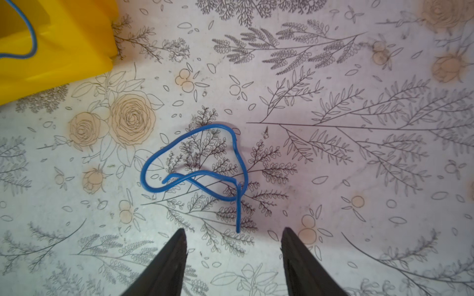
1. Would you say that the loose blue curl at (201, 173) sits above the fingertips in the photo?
Yes.
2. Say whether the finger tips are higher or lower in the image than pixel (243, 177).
In the image, the finger tips appear lower than pixel (243, 177).
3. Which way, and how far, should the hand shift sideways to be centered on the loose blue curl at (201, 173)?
Measured left/right from the fingertips, the loose blue curl at (201, 173) sits 2.3 cm left.
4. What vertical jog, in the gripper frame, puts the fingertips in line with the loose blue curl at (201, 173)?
On the wrist cam picture, the loose blue curl at (201, 173) is away from where the fingers aim, vertically, by 1.2 cm up.
